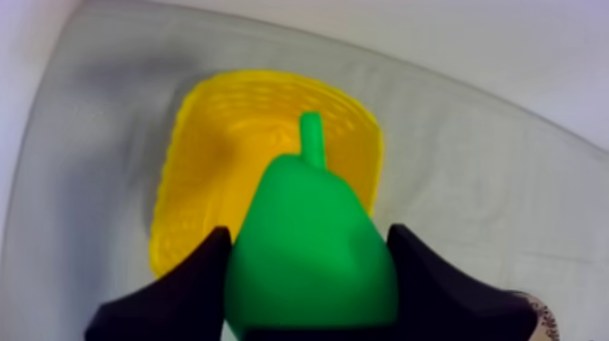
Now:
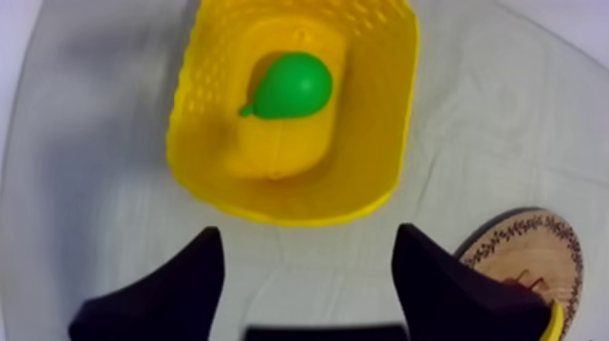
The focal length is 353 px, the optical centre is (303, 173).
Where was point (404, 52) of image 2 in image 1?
[369, 163]
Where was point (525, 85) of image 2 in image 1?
[501, 172]
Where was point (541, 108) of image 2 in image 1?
[518, 193]
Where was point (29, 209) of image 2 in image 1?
[29, 272]
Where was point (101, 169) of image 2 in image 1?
[95, 247]
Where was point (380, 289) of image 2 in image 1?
out of view
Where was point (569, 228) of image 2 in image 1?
[544, 307]
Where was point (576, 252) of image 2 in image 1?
[551, 328]
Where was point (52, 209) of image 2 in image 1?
[50, 277]
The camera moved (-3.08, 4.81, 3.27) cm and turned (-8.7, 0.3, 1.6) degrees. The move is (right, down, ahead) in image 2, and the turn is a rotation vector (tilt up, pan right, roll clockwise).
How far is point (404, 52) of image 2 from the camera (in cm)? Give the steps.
Same point in image 1: (369, 163)
Lens distortion: too large to triangulate
Depth ≈ 29.5 cm
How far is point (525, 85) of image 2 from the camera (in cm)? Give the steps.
Same point in image 1: (501, 172)
Lens distortion: too large to triangulate
Depth ≈ 41.8 cm
